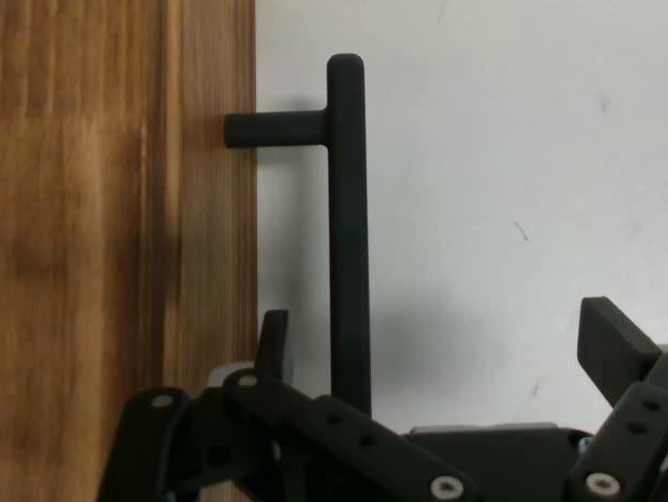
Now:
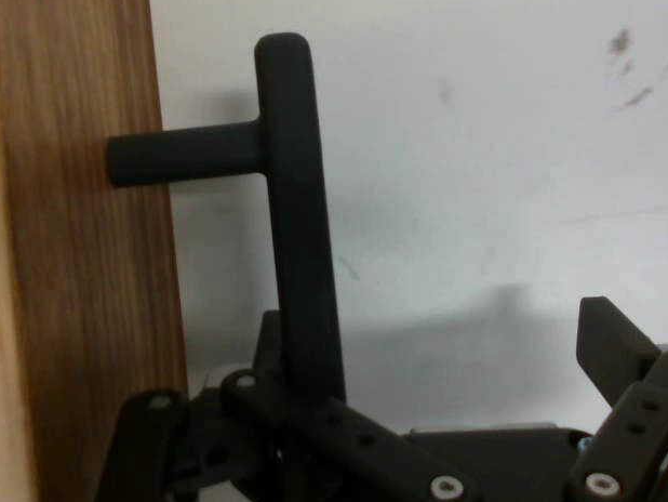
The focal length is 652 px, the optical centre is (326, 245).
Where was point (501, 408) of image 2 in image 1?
hidden
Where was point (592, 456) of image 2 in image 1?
on the gripper
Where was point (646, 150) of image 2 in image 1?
out of view
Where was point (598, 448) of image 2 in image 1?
on the gripper
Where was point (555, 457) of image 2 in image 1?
on the gripper
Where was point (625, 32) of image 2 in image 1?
out of view
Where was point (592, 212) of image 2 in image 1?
out of view
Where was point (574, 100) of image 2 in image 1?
out of view
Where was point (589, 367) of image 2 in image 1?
on the gripper
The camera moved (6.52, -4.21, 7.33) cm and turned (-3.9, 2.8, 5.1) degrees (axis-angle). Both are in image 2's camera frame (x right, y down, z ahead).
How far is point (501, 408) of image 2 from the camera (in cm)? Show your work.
Match in image 1: hidden, so can't triangulate
Estimated depth: about 22.0 cm
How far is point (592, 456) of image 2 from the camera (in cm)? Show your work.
Match in image 1: it moves with the camera, so can't triangulate
Estimated depth: about 10.1 cm
